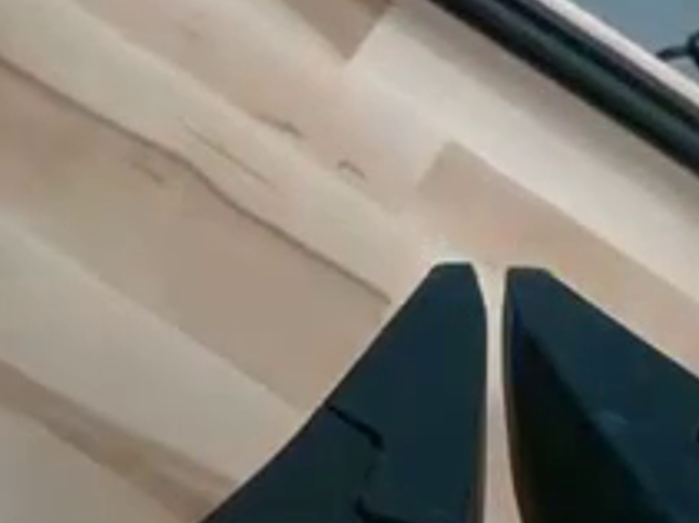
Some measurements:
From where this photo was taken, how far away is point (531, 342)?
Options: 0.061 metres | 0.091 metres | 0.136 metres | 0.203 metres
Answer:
0.091 metres
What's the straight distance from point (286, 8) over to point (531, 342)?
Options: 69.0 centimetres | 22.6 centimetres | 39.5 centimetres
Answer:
39.5 centimetres
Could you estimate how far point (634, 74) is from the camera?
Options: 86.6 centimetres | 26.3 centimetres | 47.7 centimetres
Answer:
47.7 centimetres
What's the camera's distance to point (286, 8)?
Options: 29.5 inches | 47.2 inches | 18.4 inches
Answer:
18.4 inches
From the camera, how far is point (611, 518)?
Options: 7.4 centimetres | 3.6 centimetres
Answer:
7.4 centimetres
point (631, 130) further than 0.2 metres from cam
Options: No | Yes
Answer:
Yes
